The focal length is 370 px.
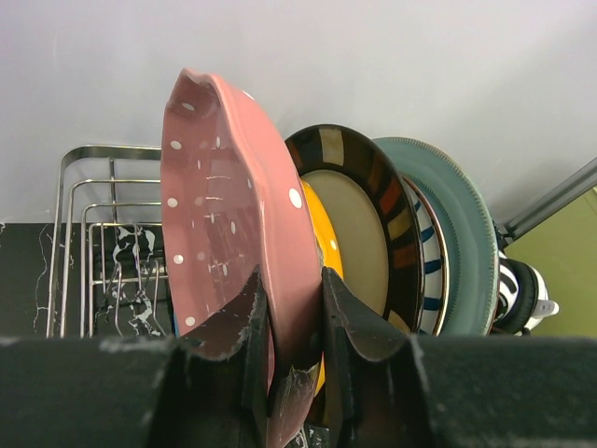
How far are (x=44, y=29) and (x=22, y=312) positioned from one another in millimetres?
225

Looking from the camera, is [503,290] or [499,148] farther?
[499,148]

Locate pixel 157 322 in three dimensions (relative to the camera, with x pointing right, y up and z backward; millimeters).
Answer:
(-137, -89, -343)

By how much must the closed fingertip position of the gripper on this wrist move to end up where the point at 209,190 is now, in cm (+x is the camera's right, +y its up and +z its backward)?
(-5.6, 4.3, -8.0)

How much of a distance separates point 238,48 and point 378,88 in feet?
0.437

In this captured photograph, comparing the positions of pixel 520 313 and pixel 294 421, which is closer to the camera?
pixel 294 421

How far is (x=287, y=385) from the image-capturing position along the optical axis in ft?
0.372

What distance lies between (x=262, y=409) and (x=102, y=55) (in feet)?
0.810

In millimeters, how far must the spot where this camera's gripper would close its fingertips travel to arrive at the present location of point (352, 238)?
109

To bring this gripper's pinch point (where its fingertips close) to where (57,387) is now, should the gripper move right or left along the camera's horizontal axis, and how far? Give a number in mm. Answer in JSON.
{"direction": "left", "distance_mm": 19}

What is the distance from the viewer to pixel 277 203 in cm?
11.8

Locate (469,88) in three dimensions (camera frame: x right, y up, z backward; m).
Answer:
(0.166, 0.139, -0.360)

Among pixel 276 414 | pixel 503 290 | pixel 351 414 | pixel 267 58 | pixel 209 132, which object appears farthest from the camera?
pixel 503 290

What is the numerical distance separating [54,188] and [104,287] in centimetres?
9.9

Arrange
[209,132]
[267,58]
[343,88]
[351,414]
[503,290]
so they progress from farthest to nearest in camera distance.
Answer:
[503,290], [343,88], [267,58], [209,132], [351,414]

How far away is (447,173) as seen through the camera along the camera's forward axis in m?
0.265

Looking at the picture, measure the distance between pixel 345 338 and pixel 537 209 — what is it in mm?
697

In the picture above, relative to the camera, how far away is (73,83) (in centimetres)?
25.1

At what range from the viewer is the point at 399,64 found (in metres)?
0.314

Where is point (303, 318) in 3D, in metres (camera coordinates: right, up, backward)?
(0.000, -0.029, -0.117)

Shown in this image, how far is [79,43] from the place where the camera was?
0.230 metres

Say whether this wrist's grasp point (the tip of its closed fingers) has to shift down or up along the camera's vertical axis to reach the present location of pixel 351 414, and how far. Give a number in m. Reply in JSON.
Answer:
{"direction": "down", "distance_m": 0.017}

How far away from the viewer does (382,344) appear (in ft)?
0.235

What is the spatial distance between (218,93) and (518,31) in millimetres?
312

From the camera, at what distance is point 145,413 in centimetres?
3.7

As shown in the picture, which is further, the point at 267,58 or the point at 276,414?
the point at 267,58

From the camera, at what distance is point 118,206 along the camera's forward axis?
0.353m
